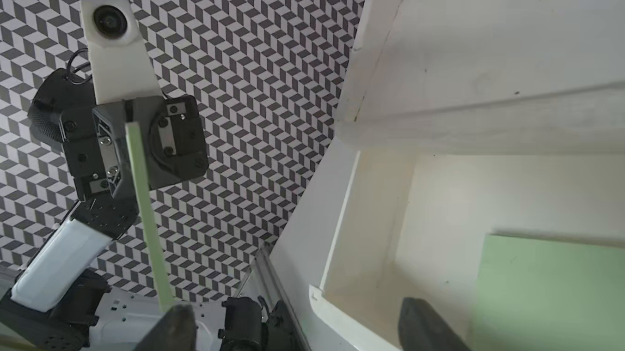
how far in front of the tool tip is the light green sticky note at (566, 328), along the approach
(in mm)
Measured along the approach axis, the fingertips are short of the light green sticky note at (566, 328) by 31 millimetres.
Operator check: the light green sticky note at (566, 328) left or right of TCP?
To bring the tool in line with the light green sticky note at (566, 328), nudge it right.
